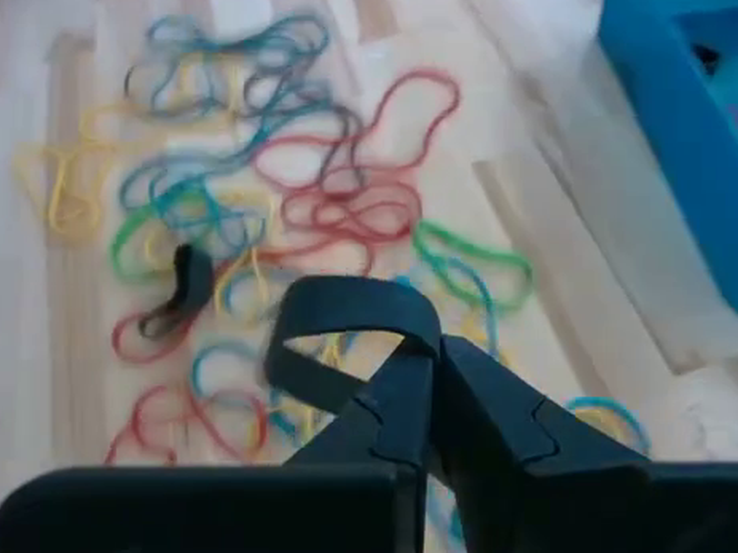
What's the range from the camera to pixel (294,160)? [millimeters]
Somewhere near 324 mm.

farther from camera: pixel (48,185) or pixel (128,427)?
My answer is pixel (48,185).

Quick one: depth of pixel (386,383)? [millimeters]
Around 81 mm.

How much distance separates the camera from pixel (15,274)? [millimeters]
Around 301 mm.

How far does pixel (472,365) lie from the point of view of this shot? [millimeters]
Estimated at 89 mm.

